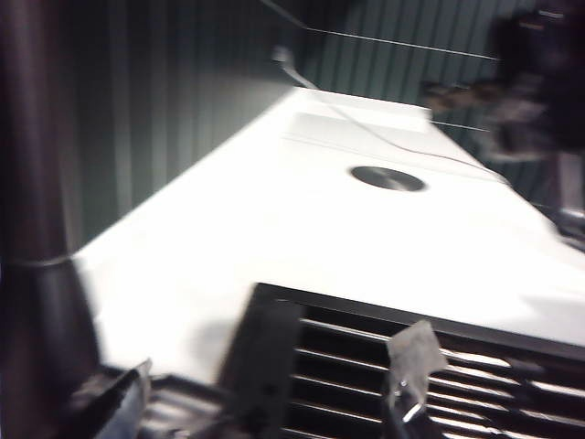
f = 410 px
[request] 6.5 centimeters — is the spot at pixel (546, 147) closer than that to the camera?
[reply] no
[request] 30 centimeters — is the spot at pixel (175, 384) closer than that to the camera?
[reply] yes
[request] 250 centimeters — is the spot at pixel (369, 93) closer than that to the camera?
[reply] yes
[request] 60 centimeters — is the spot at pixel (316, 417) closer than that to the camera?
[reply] yes
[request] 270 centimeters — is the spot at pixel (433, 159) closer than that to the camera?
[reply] yes
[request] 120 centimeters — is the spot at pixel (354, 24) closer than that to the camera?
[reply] no
